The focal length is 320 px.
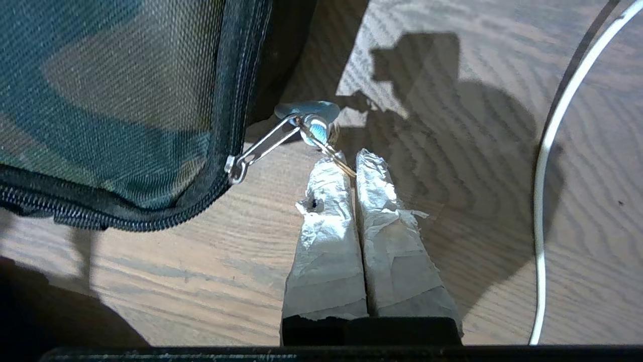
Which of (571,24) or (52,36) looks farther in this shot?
(571,24)

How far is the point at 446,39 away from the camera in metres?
0.248

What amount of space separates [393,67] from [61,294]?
45.3 centimetres

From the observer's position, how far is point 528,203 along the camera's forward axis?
29.7 cm

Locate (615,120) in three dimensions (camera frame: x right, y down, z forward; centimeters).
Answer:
(24.4, -5.1, 26.2)

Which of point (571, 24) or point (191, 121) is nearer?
point (191, 121)

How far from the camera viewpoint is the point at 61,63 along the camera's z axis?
101mm

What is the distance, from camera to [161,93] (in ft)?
0.341

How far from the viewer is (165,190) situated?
0.427 feet

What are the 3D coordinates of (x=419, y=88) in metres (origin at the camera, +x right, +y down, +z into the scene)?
(0.080, -0.077, 0.264)

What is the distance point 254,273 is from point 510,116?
28.9 centimetres

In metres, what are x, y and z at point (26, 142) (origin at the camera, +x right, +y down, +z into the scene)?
(-0.110, -0.015, 0.120)

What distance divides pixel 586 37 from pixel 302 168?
0.803 ft

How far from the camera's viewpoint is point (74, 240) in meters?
0.349

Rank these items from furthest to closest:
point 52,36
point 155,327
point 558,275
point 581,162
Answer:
point 155,327, point 558,275, point 581,162, point 52,36

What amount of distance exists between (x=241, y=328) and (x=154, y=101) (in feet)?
1.140

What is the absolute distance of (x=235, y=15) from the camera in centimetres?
9.4

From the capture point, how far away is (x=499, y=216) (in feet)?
1.001

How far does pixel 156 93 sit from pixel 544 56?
0.280 meters

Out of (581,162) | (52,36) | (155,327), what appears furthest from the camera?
(155,327)

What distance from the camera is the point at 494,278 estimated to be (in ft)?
1.104

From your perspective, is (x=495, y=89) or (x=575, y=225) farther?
(x=575, y=225)

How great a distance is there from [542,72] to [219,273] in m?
0.358
